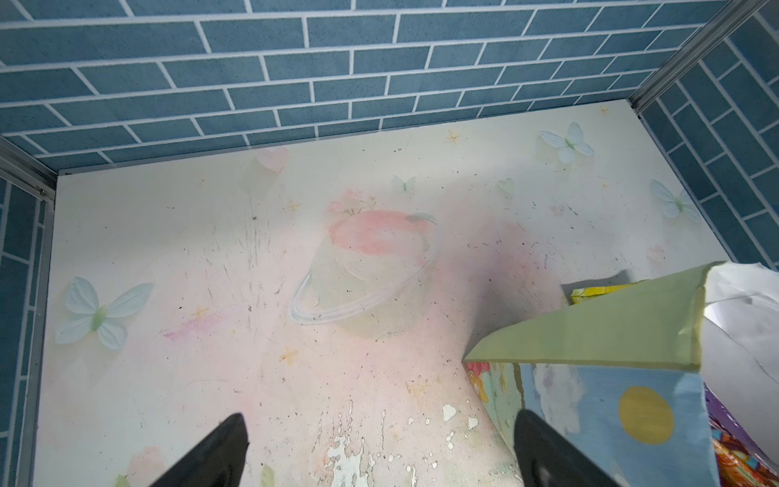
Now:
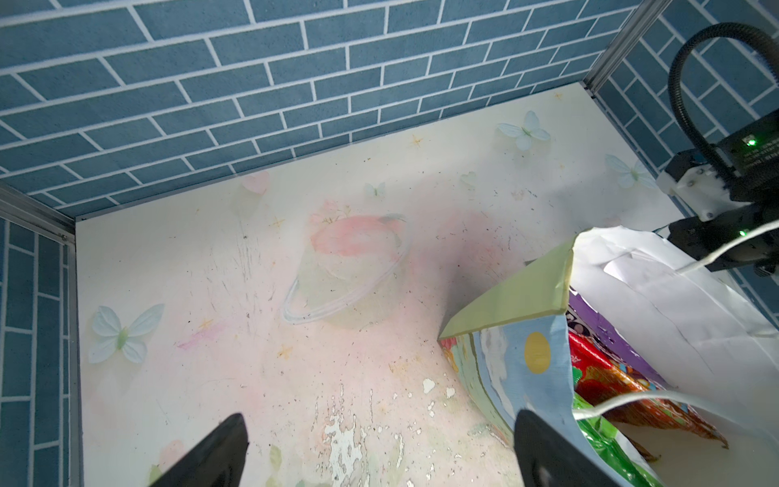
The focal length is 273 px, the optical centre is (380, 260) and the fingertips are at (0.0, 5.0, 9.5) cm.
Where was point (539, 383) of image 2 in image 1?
[649, 456]
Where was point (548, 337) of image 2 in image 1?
[669, 400]
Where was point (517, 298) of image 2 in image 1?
[599, 335]
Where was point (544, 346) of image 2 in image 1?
[662, 410]
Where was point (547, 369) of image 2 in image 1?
[665, 442]
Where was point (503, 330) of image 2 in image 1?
[577, 372]
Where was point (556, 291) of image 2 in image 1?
[681, 338]
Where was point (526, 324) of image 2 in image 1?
[623, 373]
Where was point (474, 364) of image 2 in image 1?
[519, 402]
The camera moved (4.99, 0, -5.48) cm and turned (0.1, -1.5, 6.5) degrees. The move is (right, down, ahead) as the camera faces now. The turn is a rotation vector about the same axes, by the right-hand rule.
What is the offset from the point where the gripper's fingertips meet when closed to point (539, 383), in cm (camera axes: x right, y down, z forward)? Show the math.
Match in image 1: (649, 456)
Lens distortion: small
Without the rotation = (649, 456) rotated by (-0.1, 1.5, -6.5) degrees = (685, 429)
Parallax in x = 685 - 539 = 146 px
Pixels from centre = 685 - 380 = 305 px
Depth = (focal length * move right - pixels from centre * move ahead) / parallax = (273 * 4.99 - 305 * (-5.48)) / 146 = (1362.27 - (-1671.4)) / 146 = 3033.67 / 146 = 20.8 cm
Right of the camera ≈ 12.2 cm
Down from the camera ≈ 8.7 cm
Offset = (right, down, depth) - fingertips = (12.2, 8.7, 20.8) - (0.0, 5.0, 9.5) = (12.2, 3.7, 11.3) cm
If I closed now, would that point be between the fingertips? no
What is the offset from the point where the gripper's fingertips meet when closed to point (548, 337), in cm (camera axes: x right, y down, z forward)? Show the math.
Match in image 1: (669, 400)
Lens distortion: small
Without the rotation = (669, 400) rotated by (-0.1, 1.5, -6.5) degrees = (699, 370)
Parallax in x = 699 - 548 = 151 px
Pixels from centre = 699 - 380 = 319 px
Depth = (focal length * move right - pixels from centre * move ahead) / parallax = (273 * 4.99 - 319 * (-5.48)) / 151 = (1362.27 - (-1748.12)) / 151 = 3110.39 / 151 = 20.6 cm
Right of the camera ≈ 12.7 cm
Down from the camera ≈ 5.4 cm
Offset = (right, down, depth) - fingertips = (12.7, 5.4, 20.6) - (0.0, 5.0, 9.5) = (12.7, 0.4, 11.1) cm
If I closed now, would that point be between the fingertips? no
